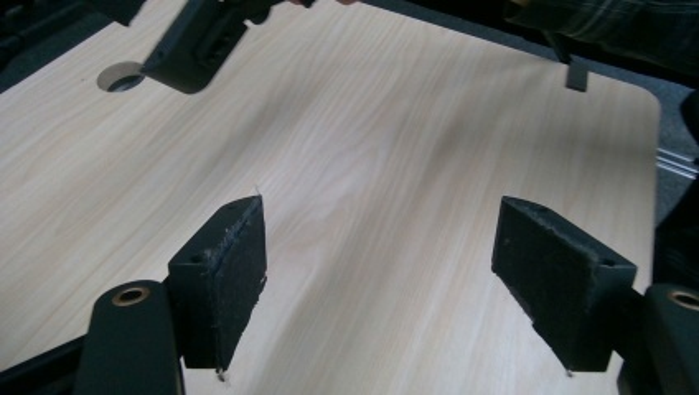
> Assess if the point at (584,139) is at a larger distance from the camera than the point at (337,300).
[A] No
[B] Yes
B
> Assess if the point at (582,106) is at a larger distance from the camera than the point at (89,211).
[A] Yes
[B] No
A
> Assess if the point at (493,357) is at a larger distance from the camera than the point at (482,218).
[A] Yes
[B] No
B
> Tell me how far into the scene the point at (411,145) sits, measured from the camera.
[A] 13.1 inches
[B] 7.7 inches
A
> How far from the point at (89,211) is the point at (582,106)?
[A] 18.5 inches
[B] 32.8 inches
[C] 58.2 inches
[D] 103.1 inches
A
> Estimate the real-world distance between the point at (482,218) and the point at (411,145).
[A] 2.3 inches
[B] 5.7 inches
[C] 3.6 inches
C
